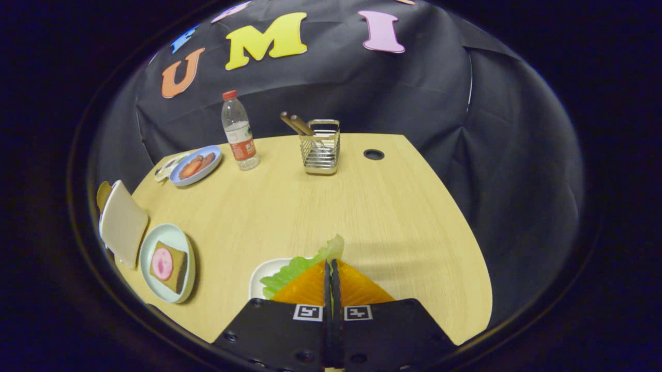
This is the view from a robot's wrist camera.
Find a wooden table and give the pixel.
(393,222)
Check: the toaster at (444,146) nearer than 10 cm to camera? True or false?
not found
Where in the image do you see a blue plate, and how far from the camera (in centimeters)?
(209,161), 40 cm
